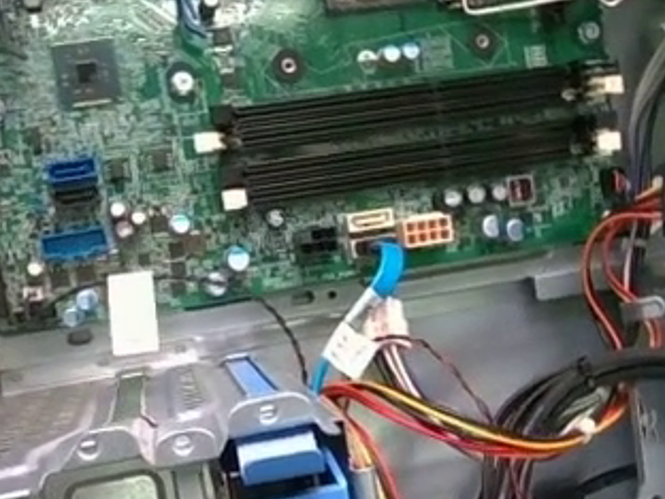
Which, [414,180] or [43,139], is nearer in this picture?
[43,139]

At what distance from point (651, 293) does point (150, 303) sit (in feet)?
0.645

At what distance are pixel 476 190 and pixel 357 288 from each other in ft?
0.191

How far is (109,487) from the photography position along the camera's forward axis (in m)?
0.315

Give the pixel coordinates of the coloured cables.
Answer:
(465, 433)

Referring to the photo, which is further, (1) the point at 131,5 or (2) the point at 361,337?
(1) the point at 131,5

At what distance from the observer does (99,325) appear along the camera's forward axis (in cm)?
30.8

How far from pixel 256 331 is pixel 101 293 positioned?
0.060 meters

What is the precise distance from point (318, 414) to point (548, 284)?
0.623 feet

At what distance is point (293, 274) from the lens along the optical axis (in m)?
0.314

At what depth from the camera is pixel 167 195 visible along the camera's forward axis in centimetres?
30.5

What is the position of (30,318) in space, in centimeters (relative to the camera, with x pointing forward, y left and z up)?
(29.4, 10.7, -2.5)

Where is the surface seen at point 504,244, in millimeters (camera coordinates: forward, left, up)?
(334, -67, 2)

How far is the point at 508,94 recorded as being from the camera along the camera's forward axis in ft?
1.074

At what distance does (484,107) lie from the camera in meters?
0.327

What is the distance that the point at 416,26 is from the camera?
327mm

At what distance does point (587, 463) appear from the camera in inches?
13.97
